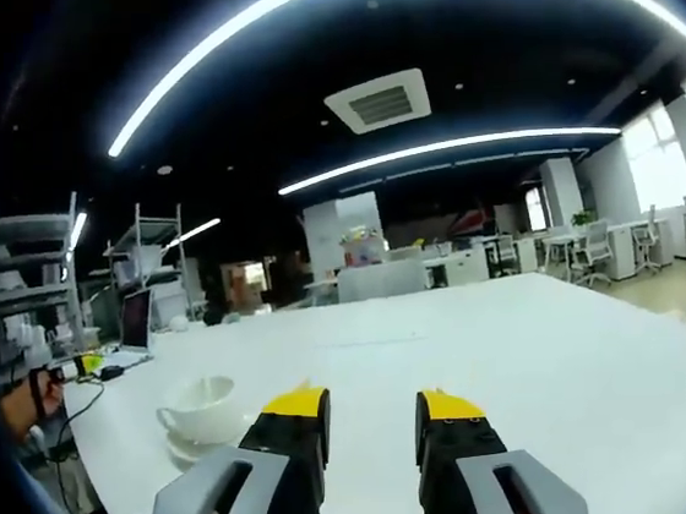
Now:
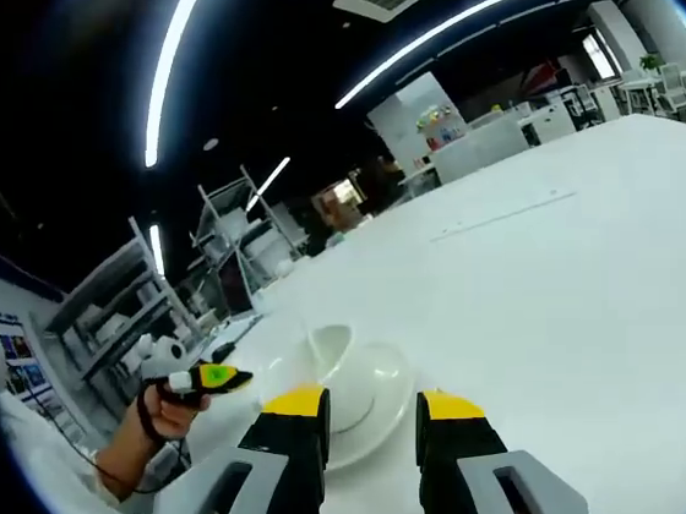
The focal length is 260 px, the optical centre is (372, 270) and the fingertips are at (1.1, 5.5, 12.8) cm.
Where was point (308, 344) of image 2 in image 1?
[201, 385]
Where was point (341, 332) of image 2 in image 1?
[227, 384]
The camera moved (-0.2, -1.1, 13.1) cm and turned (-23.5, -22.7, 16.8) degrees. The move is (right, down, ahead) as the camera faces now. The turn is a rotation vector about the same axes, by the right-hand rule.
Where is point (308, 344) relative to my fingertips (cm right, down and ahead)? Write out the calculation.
Same point in image 1: (201, 385)
Lens distortion: too large to triangulate
Depth by eye ~ 23.0 cm
Right of the camera ~ -6.0 cm
Down from the camera ~ 6.9 cm
Offset = (right, down, depth) - fingertips = (-6.0, 6.9, 23.0) - (1.1, 5.5, 12.8) = (-7.1, 1.4, 10.2) cm
Between the fingers? no
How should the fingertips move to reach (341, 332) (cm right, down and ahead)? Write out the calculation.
Same point in image 1: (227, 384)
Lens distortion: too large to triangulate
Depth by eye ~ 20.8 cm
Right of the camera ~ -2.6 cm
Down from the camera ~ 5.1 cm
Offset = (right, down, depth) - fingertips = (-2.6, 5.1, 20.8) - (1.1, 5.5, 12.8) = (-3.7, -0.4, 8.0) cm
Between the fingers? no
